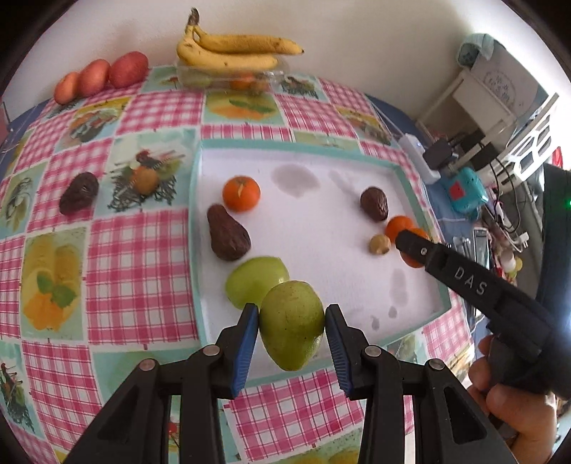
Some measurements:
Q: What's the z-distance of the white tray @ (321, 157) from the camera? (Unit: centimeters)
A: Around 26.2 centimeters.
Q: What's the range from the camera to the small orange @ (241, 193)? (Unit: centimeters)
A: Roughly 18.5 centimeters from the viewpoint.
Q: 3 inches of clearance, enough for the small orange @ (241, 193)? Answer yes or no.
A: yes
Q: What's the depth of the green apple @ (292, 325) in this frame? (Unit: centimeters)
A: The green apple @ (292, 325) sits about 10.4 centimeters away.
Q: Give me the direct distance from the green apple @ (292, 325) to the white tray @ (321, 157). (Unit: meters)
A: My estimate is 0.227 meters.
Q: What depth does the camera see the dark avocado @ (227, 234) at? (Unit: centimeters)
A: Somewhere near 17.2 centimeters.
